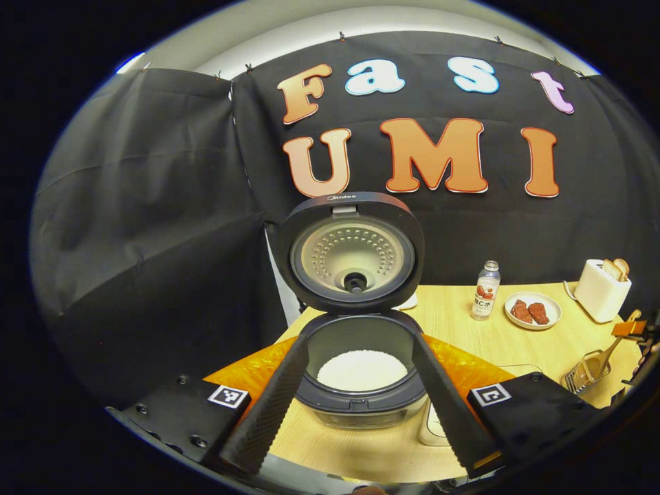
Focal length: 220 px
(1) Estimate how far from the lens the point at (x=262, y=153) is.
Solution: 97.0 centimeters
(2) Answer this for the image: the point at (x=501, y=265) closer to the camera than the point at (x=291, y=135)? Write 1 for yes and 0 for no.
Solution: 1
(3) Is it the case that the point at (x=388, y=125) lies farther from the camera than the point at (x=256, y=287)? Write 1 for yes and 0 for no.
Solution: 0
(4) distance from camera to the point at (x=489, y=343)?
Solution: 39.1 centimeters
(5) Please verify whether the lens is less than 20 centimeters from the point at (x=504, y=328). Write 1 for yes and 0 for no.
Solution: 0
